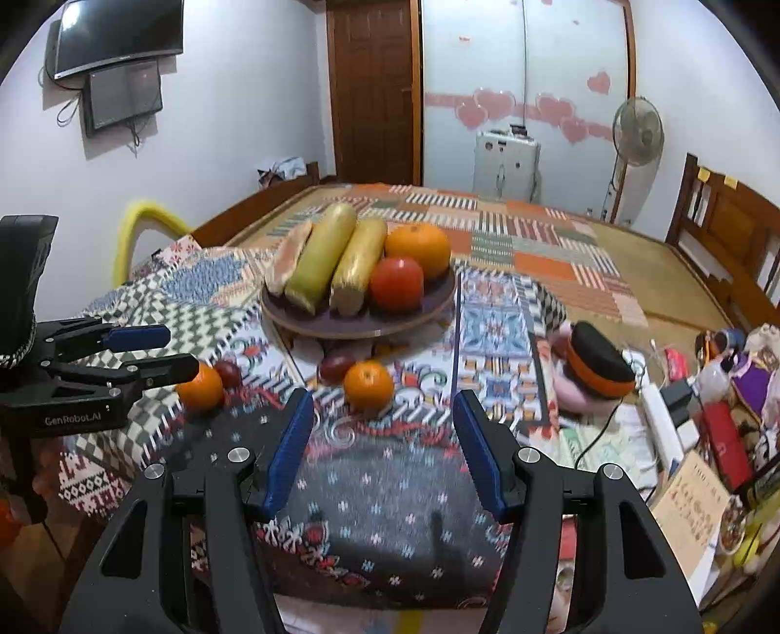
**Find the true width of the red tomato at (396, 285).**
around 4.5 centimeters

**How distant is the dark plate at (342, 328) from the red tomato at (396, 285)?**
around 5.7 centimeters

